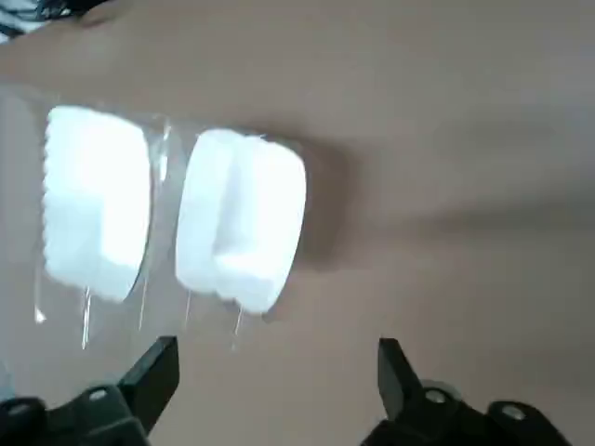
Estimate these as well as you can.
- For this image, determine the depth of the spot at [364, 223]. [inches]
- Around 15.5 in
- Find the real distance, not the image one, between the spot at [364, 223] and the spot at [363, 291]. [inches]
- Around 3.1 in
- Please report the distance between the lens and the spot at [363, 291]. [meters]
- Around 0.410 m
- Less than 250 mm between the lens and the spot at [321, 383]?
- Nope
